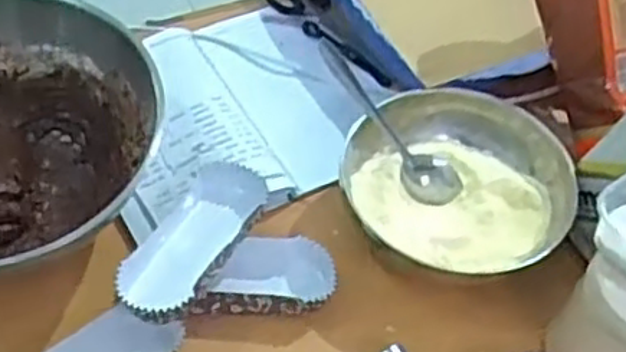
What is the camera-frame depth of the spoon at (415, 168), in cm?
69.2
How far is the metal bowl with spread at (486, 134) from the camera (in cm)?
67.8
